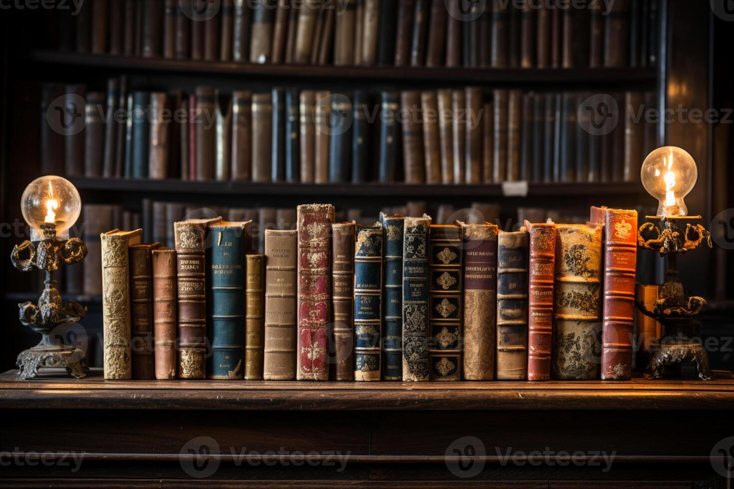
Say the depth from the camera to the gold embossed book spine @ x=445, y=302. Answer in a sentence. Its depth is about 4.9 feet.
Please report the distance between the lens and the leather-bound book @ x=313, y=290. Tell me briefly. Close to 4.9 feet.
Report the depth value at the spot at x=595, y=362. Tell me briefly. About 4.9 feet.
